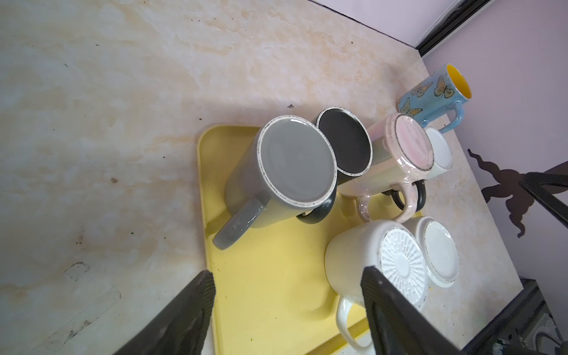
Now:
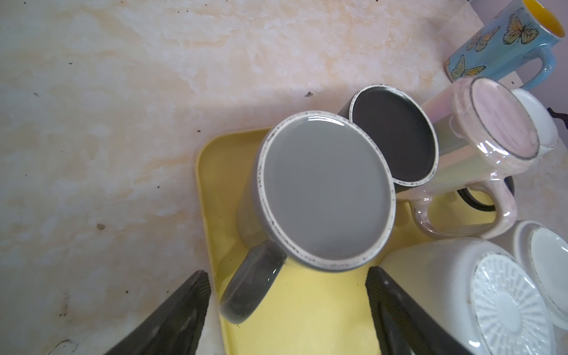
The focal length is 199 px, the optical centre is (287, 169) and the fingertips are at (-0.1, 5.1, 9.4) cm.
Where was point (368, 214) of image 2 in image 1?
[319, 181]
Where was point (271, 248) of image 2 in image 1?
[258, 196]
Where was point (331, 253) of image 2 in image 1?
[295, 197]
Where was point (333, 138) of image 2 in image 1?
[305, 134]
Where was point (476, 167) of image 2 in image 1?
[396, 173]
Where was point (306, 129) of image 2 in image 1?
[289, 126]
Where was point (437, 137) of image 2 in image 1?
[373, 150]
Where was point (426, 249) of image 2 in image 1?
[361, 227]
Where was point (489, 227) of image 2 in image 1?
[400, 213]
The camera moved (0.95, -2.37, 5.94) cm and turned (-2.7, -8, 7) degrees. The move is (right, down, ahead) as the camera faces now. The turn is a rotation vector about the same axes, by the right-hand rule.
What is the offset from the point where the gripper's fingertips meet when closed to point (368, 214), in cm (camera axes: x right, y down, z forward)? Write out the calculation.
Match in image 1: (319, 181)
Lens distortion: small
Corrected for the turn = (319, 181) rotated by (2.7, 8, -7) degrees = (349, 166)
Disparity in y = 166 - 214 = -48 px
Pixels from centre = 166 - 169 = -3 px
Depth = (focal length · move down - pixels from centre · move ahead) / disparity = (199 · (-2.37) - (-3) · 5.94) / (-48) = (-471.63 - (-17.82)) / (-48) = -453.81 / (-48) = 9.5 cm
Right of the camera = (x - centre x) · depth / focal length = (368 - 287) · 9.5 / 199 = 3.9 cm
Down from the camera = (y - centre y) · depth / focal length = (214 - 169) · 9.5 / 199 = 2.1 cm
Offset = (right, down, depth) - fingertips = (3.9, 2.1, 9.5) - (-0.1, 5.1, 9.4) = (4.0, -3.0, 0.1) cm
If I closed now, would that point be between the fingertips? no
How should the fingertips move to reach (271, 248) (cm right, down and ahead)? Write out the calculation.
Match in image 1: (258, 196)
Lens distortion: small
Corrected for the turn = (258, 196) rotated by (2.7, 8, -7) degrees = (289, 188)
Disparity in y = 188 - 248 = -60 px
Pixels from centre = 188 - 169 = 19 px
Depth = (focal length · move down - pixels from centre · move ahead) / disparity = (199 · (-2.37) - 19 · 5.94) / (-60) = (-471.63 - 112.86) / (-60) = -584.49 / (-60) = 9.7 cm
Right of the camera ≈ -0.8 cm
Down from the camera ≈ 3.6 cm
Offset = (right, down, depth) - fingertips = (-0.8, 3.6, 9.7) - (-0.1, 5.1, 9.4) = (-0.7, -1.5, 0.3) cm
If I closed now, would that point be between the fingertips? maybe
